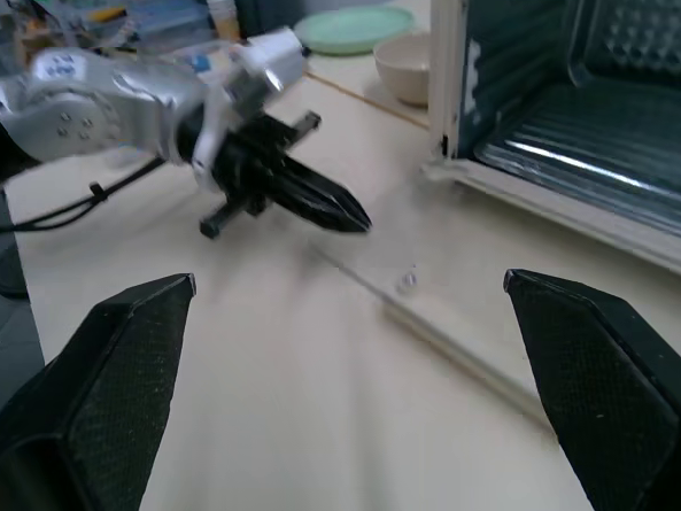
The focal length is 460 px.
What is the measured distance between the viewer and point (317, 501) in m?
0.218

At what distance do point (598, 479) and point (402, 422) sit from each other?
17.8 centimetres

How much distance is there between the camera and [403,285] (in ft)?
0.976

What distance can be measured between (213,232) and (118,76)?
0.395 ft

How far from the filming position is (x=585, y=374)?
0.245 ft

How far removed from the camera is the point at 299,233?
14.30 inches

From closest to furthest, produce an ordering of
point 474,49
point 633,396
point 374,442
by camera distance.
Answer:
point 633,396 → point 374,442 → point 474,49

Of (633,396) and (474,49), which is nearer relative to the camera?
(633,396)

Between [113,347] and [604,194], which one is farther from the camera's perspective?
[604,194]

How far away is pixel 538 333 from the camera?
3.58 inches

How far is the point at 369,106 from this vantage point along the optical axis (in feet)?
1.726

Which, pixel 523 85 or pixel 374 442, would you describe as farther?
pixel 523 85

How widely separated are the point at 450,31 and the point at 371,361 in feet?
0.726

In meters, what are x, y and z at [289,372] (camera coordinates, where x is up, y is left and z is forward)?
(-0.070, 0.030, 0.272)

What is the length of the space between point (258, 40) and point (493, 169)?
0.630 feet

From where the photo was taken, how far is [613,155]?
337 millimetres

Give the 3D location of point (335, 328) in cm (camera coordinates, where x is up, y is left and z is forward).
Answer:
(-4.7, 0.3, 29.1)

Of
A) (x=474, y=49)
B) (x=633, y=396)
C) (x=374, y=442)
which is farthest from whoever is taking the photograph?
(x=474, y=49)

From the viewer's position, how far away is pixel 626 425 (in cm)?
6.5

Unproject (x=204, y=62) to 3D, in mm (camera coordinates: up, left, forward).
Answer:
(250, 176, 576)

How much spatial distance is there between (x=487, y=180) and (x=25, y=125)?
0.317 metres

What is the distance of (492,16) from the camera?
312 millimetres

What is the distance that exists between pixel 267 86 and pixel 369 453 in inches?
8.63
